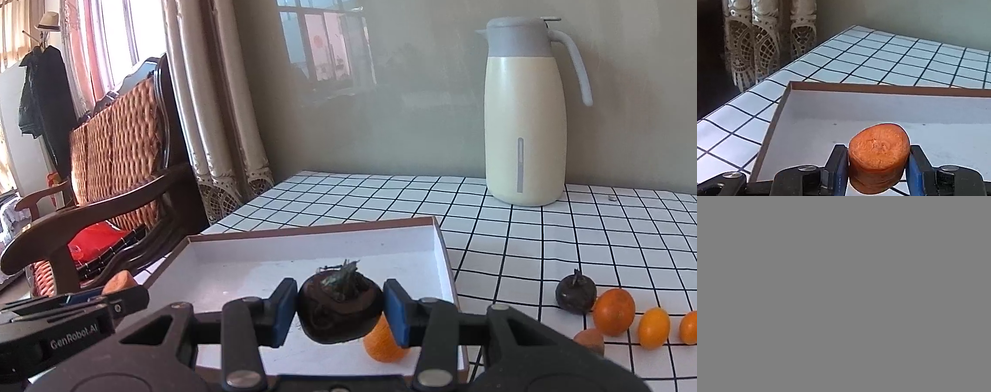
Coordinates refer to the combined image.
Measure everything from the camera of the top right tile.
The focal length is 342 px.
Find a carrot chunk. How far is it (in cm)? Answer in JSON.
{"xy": [878, 158], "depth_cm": 13.8}
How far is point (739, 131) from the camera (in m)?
0.343
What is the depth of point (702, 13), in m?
0.655
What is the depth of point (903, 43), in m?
0.636
